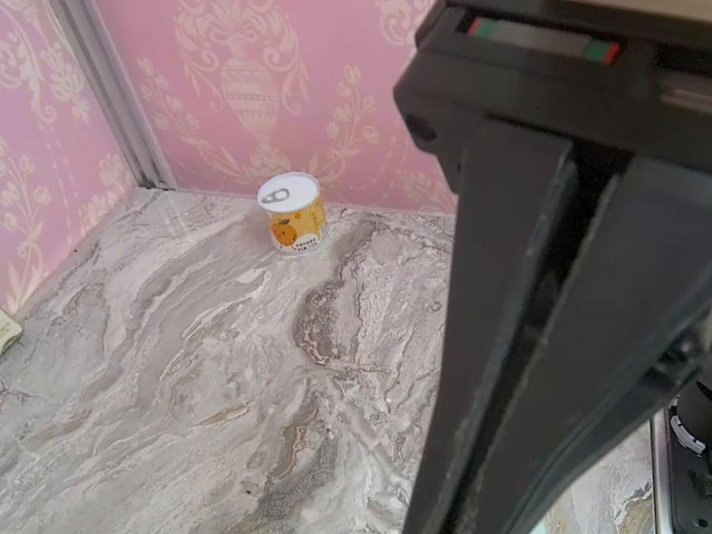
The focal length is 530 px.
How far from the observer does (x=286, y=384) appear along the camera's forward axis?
0.545 m

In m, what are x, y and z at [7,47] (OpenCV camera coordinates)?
(-0.389, -0.227, 0.694)

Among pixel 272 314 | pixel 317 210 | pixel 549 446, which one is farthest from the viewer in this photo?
pixel 317 210

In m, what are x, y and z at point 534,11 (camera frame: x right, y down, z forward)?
(0.034, -0.045, 0.103)

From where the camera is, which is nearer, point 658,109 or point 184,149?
point 658,109

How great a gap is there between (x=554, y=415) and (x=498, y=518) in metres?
0.019

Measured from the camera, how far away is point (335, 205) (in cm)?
76.0

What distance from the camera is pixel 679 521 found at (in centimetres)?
37.1

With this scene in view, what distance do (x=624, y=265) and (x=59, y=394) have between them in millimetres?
627

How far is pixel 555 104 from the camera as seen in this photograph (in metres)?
0.091

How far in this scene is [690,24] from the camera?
8.8 centimetres

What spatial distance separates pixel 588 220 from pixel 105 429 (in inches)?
21.66

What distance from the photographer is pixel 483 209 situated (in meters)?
0.095

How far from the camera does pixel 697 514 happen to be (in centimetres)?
37.2

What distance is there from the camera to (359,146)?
759mm

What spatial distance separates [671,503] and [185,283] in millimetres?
566

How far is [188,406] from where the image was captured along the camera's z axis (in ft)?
1.794

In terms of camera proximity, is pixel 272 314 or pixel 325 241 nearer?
pixel 272 314

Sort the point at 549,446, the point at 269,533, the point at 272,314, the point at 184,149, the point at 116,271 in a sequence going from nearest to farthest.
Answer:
the point at 549,446 < the point at 269,533 < the point at 272,314 < the point at 116,271 < the point at 184,149

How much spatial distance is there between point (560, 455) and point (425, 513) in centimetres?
2.6

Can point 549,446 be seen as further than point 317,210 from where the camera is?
No

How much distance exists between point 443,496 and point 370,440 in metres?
0.408

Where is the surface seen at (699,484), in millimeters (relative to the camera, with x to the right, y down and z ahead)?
(278, 163, 384)
